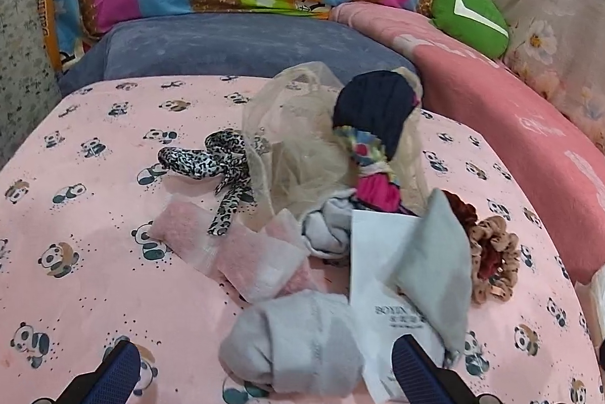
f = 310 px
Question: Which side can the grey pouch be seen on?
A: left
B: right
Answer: B: right

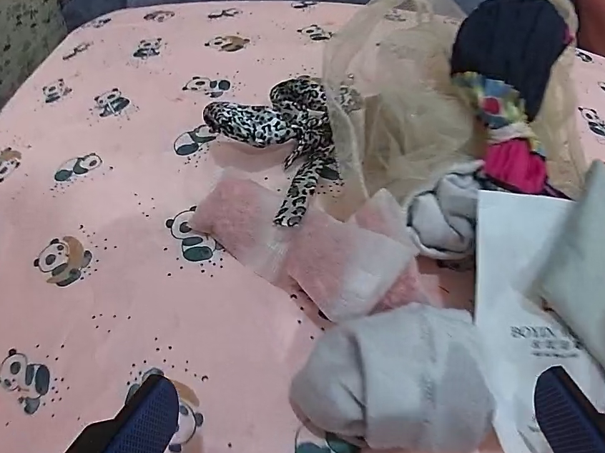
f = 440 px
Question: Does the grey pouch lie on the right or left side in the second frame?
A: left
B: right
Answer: B: right

